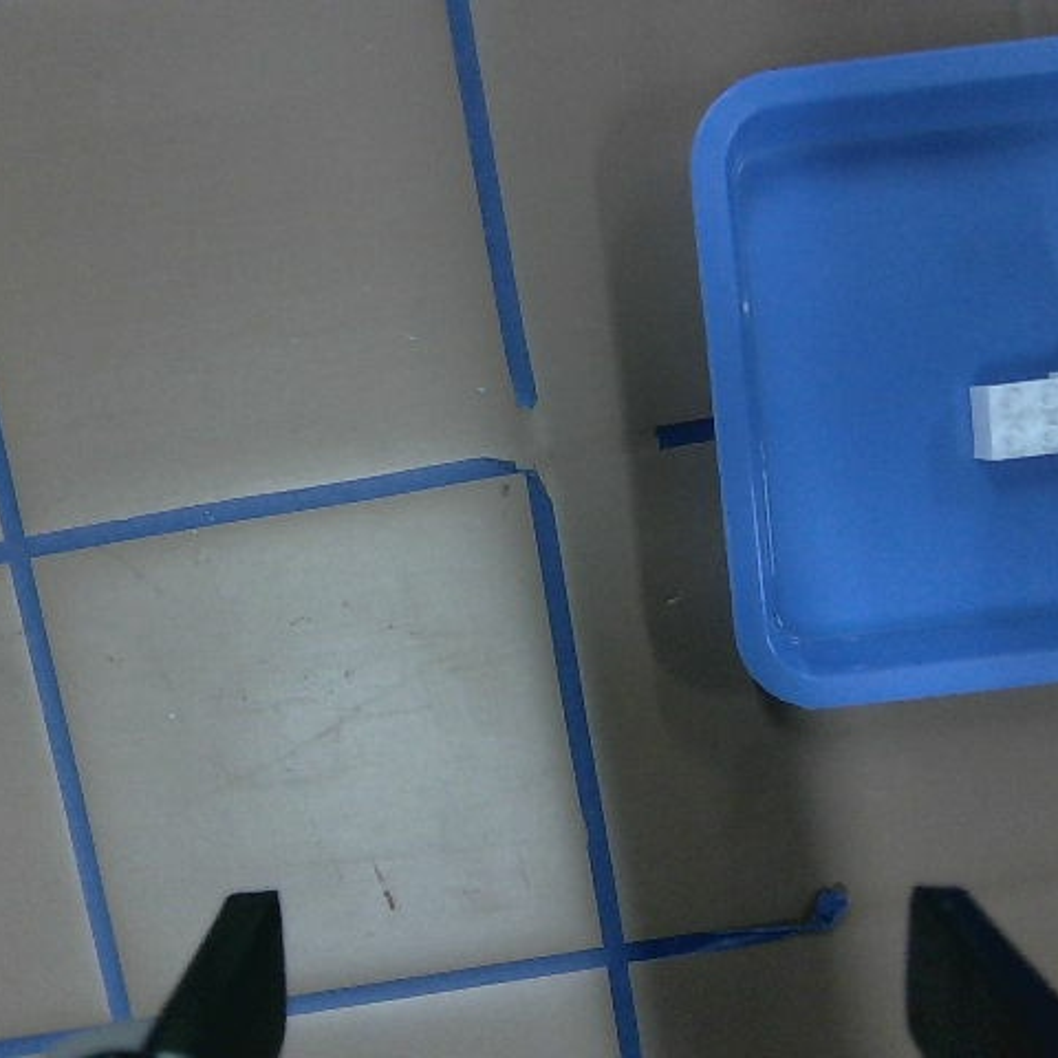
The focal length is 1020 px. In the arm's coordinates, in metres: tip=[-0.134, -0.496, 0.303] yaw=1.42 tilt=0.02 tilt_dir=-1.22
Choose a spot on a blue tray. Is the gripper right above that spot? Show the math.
Blue tray: pixel (929, 225)
Spot straight below the gripper: (558, 580)
Gap right in the picture ≈ 0.164 m
Gap up in the picture ≈ 0.157 m
Picture right, in the arm's axes = (cos(yaw), sin(yaw)) = (cos(1.42), sin(1.42)) = (0.150, 0.989)
Picture up, in the arm's axes = (-sin(yaw), cos(yaw)) = (-0.989, 0.150)
Move = gap right * picture right + gap up * picture up = 0.164 * (0.150, 0.989) + 0.157 * (-0.989, 0.150) = (-0.131, 0.186) m
New position = tip + move = (-0.134, -0.496) + (-0.131, 0.186) = (-0.265, -0.310) m
Distance to move = sqrt((-0.131)^2 + 0.186^2) = 0.228 m
Lined up (within 0.02 m)? 0.228 >= 0.02, so no
